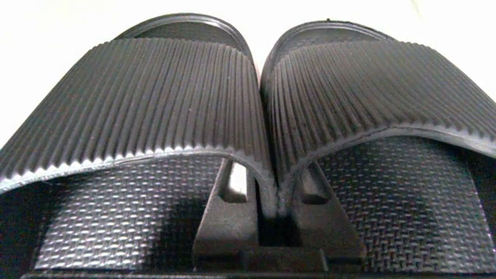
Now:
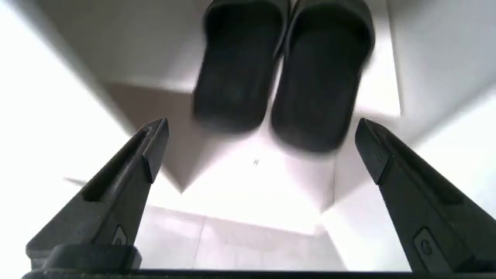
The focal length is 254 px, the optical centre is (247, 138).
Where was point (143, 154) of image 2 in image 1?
on the gripper
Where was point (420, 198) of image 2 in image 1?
on the gripper
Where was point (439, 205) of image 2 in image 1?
on the gripper
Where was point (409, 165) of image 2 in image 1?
on the gripper
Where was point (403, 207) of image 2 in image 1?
on the gripper
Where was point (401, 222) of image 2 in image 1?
on the gripper
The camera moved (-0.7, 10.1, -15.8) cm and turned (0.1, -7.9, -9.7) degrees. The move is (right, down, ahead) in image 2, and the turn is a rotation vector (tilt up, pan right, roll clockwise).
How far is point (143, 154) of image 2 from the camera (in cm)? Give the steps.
In image 1: it moves with the camera, so can't triangulate
Estimated depth ≈ 9.5 cm
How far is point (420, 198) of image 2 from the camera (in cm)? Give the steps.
In image 1: it moves with the camera, so can't triangulate
Estimated depth ≈ 8.0 cm
